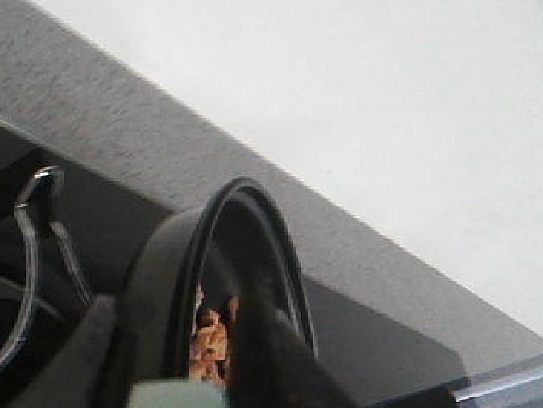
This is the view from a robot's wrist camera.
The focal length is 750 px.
the point at <210, 103> camera depth: 21.4 in
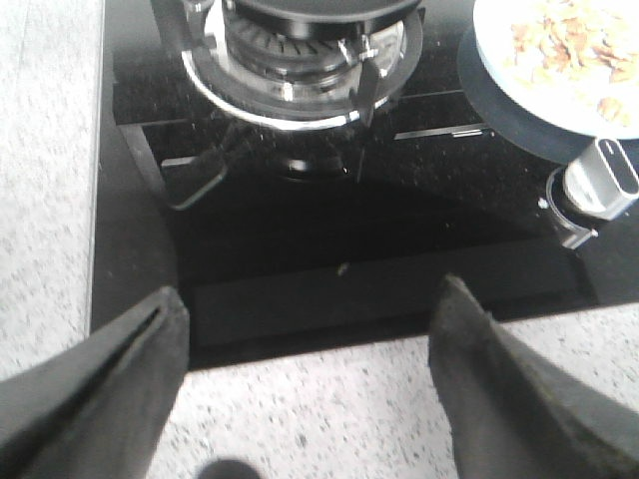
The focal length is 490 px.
the point at <375, 174> camera depth: 12.9 in
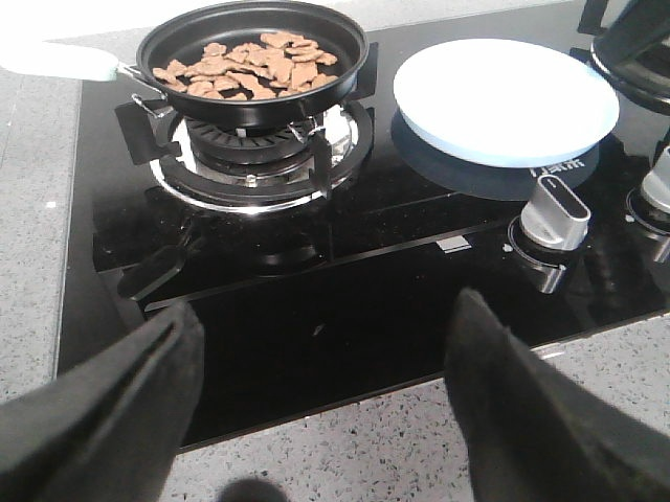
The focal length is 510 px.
the point at <396, 377> camera depth: 11.0 in
